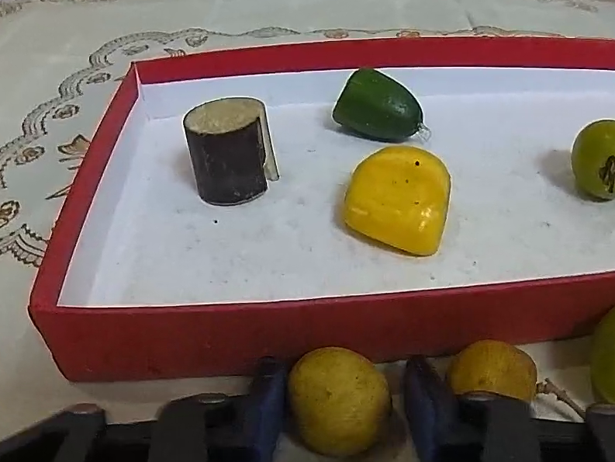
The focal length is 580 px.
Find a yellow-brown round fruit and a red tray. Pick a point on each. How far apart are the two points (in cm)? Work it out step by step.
Yellow-brown round fruit: at (338, 410), depth ≈ 13.3 cm
Red tray: at (426, 317), depth ≈ 15.9 cm
Difference in the image plane ≈ 3.0 cm
Depth difference = 15.9 - 13.3 = 2.6 cm
Distance = sqrt(difference in the image plane^2 + depth difference^2) = sqrt(3.0^2 + 2.6^2) = 4.0 cm
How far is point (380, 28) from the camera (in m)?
0.42
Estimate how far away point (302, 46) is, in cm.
29.8
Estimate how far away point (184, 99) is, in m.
0.30
